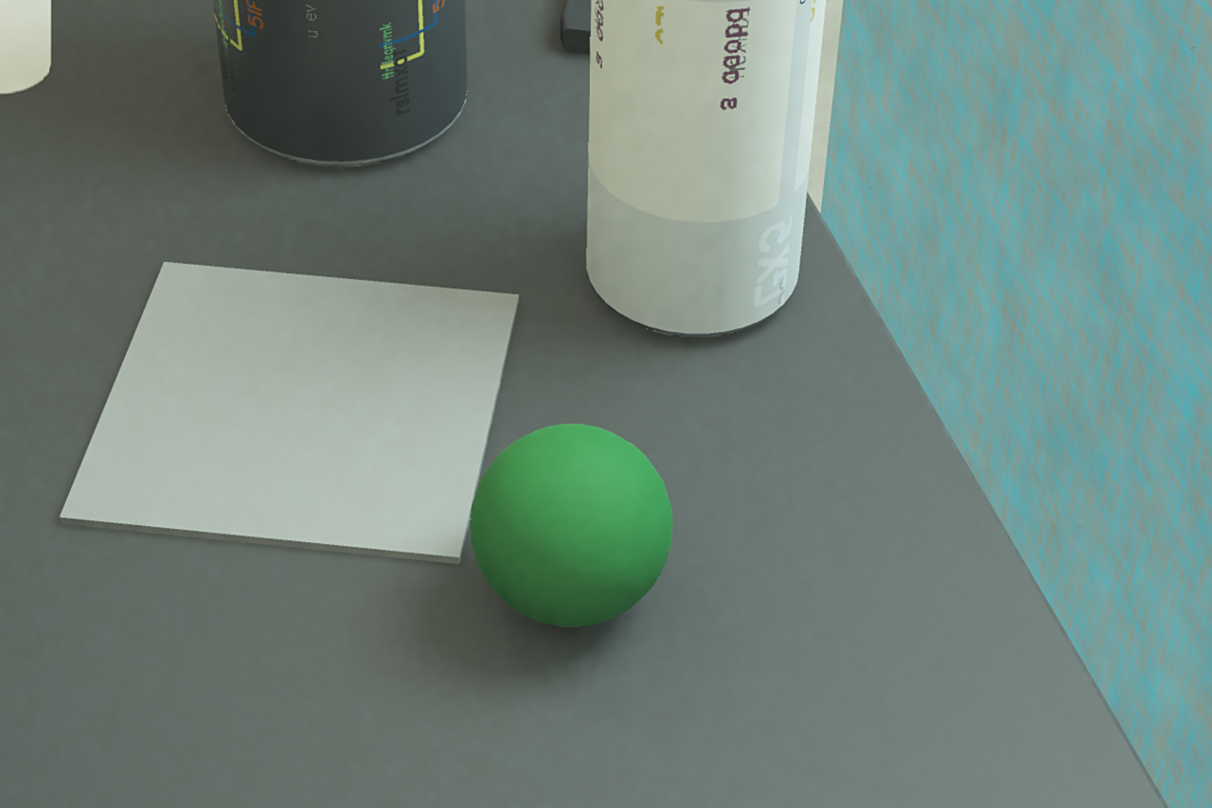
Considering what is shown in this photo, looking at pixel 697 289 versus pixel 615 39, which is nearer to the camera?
pixel 615 39

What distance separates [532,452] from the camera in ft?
1.546

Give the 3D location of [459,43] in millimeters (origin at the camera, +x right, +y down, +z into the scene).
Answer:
(-39, -95, 605)

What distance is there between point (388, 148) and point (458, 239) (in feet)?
0.116

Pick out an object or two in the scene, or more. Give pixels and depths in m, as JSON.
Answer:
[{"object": "tile", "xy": [299, 413], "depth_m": 0.535}]

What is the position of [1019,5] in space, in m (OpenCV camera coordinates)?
(0.232, -0.224, 1.286)

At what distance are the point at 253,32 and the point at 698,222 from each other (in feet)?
0.435

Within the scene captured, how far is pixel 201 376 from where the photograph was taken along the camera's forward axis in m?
0.544

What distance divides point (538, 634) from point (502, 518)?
0.114ft

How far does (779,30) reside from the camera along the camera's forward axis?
500mm

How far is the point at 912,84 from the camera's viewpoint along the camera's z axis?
1.461 metres

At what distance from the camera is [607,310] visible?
1.862ft

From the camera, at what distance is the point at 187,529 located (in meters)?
0.507

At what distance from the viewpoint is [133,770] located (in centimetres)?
46.1

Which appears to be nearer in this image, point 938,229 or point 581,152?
point 581,152

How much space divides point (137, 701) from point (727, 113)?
0.593ft

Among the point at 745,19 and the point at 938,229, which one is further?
the point at 938,229

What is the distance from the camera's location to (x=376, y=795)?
458mm
